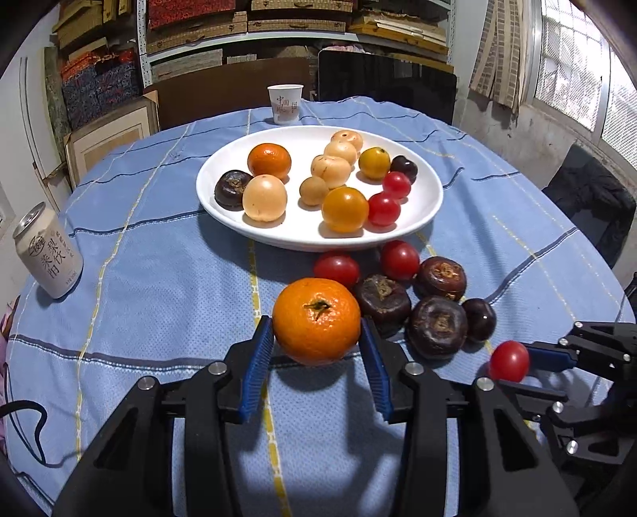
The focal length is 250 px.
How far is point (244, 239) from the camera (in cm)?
20.9
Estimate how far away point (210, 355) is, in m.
0.137
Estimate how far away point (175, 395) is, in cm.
6.6
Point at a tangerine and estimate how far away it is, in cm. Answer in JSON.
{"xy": [317, 320], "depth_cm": 10.3}
